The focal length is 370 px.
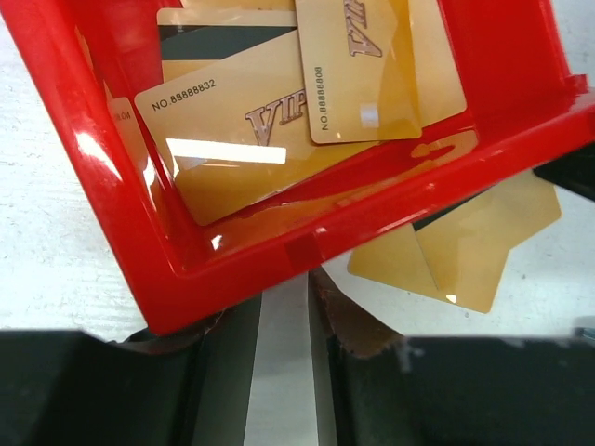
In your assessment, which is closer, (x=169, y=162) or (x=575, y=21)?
(x=169, y=162)

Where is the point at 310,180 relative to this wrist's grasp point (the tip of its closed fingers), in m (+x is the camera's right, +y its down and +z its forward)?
(0.011, -0.036, 0.000)

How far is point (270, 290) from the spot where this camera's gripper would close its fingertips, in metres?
0.01

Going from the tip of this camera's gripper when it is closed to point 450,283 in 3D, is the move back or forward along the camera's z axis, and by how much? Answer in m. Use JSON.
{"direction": "forward", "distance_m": 0.033}

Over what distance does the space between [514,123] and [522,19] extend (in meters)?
0.06

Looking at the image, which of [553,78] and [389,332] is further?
[553,78]

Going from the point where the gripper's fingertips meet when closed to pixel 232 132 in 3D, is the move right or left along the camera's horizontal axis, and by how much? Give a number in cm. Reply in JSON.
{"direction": "left", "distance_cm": 1.9}

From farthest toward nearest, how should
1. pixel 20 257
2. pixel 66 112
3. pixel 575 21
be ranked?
1. pixel 575 21
2. pixel 20 257
3. pixel 66 112

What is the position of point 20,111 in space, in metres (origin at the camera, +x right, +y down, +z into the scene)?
(-0.098, -0.041, 0.129)

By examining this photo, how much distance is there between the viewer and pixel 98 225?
13.9cm

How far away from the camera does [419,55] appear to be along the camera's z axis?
0.531ft

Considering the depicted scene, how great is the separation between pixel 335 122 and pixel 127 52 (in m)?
0.08

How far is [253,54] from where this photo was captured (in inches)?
5.53

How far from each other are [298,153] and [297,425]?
0.402 feet

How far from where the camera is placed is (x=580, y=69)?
0.632 ft

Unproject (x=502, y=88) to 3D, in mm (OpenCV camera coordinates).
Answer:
(88, -59, 155)

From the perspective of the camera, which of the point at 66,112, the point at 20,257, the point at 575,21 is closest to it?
the point at 66,112

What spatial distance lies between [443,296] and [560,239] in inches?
3.10

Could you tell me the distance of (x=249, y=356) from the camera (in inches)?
4.46

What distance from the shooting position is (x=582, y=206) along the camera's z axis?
0.661 feet

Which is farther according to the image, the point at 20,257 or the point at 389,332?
the point at 20,257

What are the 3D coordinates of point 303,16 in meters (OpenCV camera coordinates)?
(0.003, -0.082, 0.141)

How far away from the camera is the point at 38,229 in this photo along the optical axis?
0.13 meters

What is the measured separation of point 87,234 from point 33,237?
0.72 inches

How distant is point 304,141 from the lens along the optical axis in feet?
0.48

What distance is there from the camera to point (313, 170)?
14.9cm

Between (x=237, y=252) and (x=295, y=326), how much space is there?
9.6 centimetres
